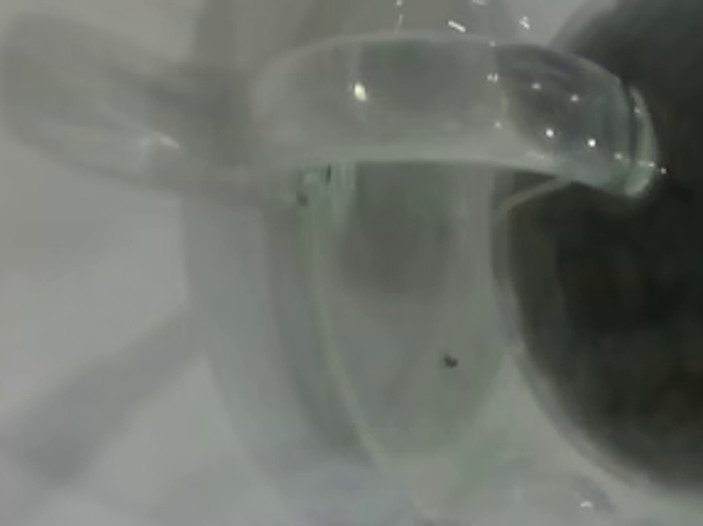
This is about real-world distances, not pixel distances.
distance from the spot at (202, 111) to the spot at (410, 140) is roughly 5.2 centimeters
The scene depth at the spot at (672, 6) is 19.7 centimeters.
The depth of the spot at (486, 138) is 16.4 centimeters.
The real-world distance between the spot at (672, 6) and the spot at (532, 341) is approximately 4.9 centimeters.
In camera coordinates, the spot at (280, 226) has a depth of 22.5 centimeters.
The scene depth at the spot at (410, 140) is 16.7 centimeters.
The spot at (202, 111) lies at roughly 21.2 centimeters from the camera.
In this image, the depth of the spot at (532, 341) is roughly 20.9 centimeters.
